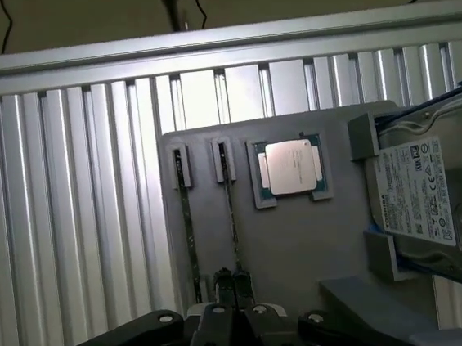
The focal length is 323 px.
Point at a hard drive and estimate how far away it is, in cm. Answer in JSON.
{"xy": [423, 198], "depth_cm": 19.2}
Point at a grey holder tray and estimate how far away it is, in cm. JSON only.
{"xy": [288, 251], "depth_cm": 26.8}
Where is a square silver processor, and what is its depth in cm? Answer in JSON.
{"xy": [292, 166], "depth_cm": 25.6}
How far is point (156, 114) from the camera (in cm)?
28.4
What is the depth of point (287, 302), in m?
0.267
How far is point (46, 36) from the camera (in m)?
1.133
